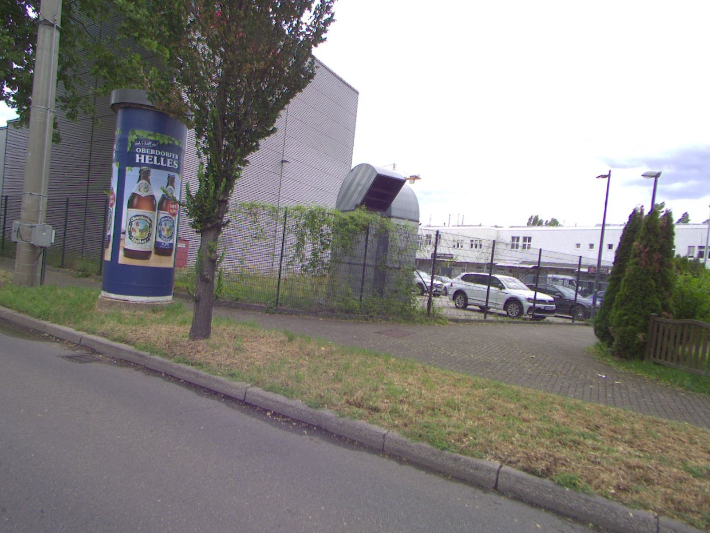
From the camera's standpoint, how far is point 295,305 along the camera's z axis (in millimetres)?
11819

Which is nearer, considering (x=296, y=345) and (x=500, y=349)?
(x=296, y=345)

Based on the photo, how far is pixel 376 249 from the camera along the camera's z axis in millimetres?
12129

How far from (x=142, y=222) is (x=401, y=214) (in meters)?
7.93

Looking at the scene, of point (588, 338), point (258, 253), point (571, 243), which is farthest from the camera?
point (571, 243)

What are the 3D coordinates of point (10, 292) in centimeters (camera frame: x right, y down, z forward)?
(-722, 54, 890)

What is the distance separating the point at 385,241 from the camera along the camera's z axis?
40.8 feet

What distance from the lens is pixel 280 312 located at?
1133cm

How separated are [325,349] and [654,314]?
23.9 feet

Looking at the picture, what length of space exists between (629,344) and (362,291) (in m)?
6.28

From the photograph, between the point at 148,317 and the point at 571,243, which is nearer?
the point at 148,317

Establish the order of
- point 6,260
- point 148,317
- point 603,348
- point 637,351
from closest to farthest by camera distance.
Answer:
point 148,317 → point 637,351 → point 603,348 → point 6,260

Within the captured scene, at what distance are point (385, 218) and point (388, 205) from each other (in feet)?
3.74

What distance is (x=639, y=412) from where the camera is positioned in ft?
19.0

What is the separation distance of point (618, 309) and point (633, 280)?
0.73m

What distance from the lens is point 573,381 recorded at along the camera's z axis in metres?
7.49

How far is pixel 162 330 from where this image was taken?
6.86 meters

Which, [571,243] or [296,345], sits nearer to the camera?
[296,345]

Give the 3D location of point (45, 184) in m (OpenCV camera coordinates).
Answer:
(-7.49, -1.91, 10.38)

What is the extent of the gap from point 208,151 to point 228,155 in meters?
0.28

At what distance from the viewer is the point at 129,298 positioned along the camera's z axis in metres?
8.39

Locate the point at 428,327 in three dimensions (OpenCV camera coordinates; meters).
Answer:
(2.03, 1.62, 12.24)

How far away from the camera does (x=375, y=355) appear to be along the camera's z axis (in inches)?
277
